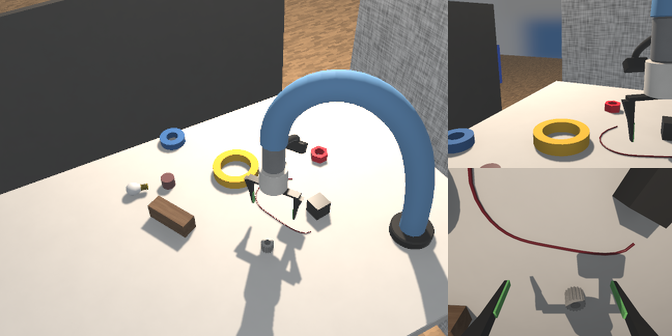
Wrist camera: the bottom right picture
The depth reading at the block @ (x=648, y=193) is 0.09 m.
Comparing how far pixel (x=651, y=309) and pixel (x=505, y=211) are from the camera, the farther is pixel (x=651, y=309).
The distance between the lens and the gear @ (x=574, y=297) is 0.18 m.
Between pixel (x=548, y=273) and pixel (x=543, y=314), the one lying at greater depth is pixel (x=543, y=314).
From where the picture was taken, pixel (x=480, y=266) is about 0.18 m away.
